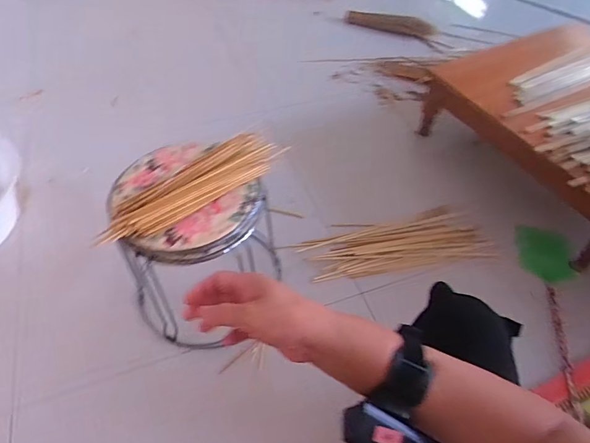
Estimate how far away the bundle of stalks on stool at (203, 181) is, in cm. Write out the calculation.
Opposite edges: (95, 242), (270, 142)
Physical size across the view ≈ 38.3 cm
Size in the image = √((270 − 95)² + (242 − 142)²) = 202 px
Focal length ≈ 420 px
Distance = focal length × physical size / size in the image = 420 × 38.3 / 202 = 79.6 cm
